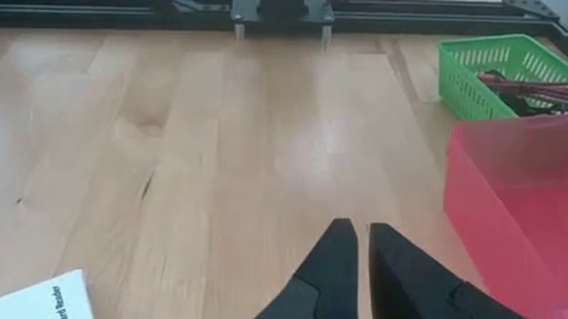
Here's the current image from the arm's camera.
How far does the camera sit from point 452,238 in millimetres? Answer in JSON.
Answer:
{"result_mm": 324}
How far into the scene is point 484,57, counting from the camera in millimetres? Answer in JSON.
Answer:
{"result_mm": 471}
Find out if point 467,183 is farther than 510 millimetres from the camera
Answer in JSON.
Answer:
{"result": false}
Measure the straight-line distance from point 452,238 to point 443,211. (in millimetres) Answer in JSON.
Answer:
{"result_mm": 28}
